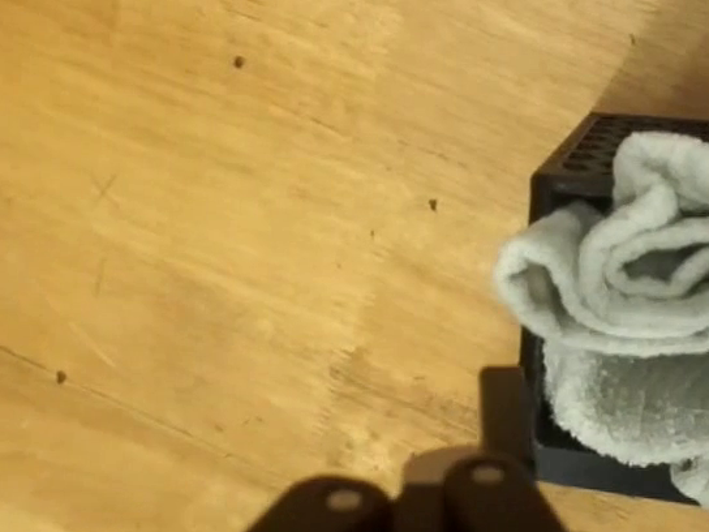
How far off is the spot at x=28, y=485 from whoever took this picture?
476 mm
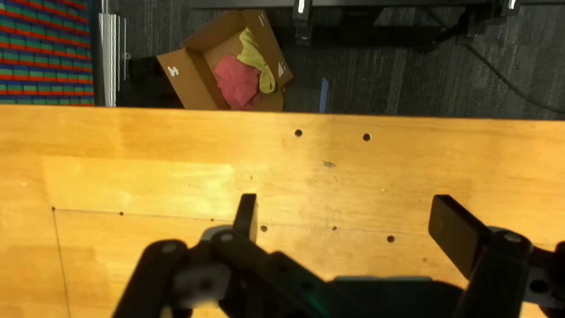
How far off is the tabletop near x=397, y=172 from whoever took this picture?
392 mm
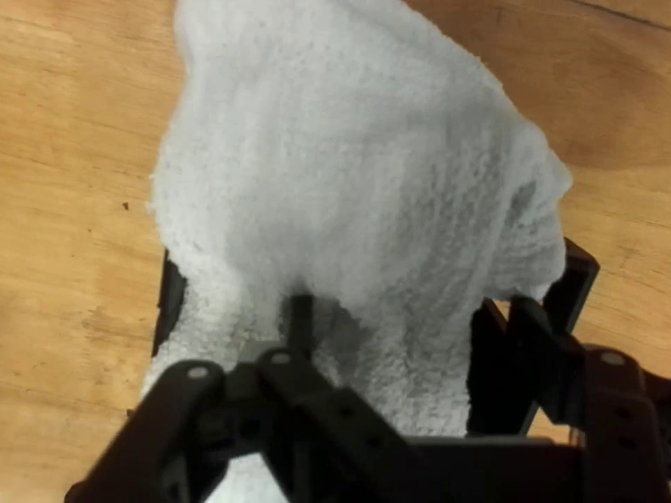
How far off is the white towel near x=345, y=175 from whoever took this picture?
150 mm
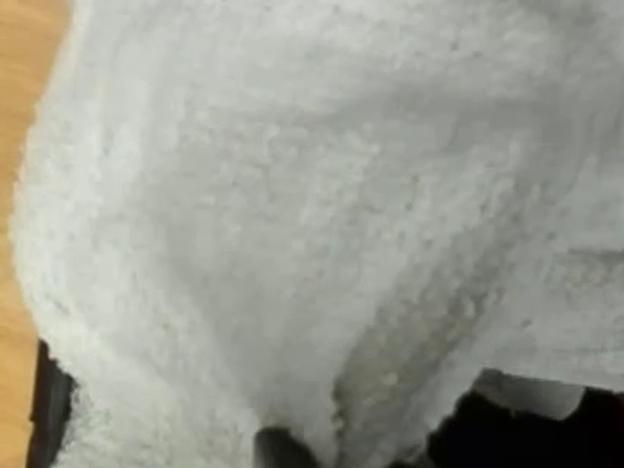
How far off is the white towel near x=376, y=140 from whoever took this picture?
161 mm
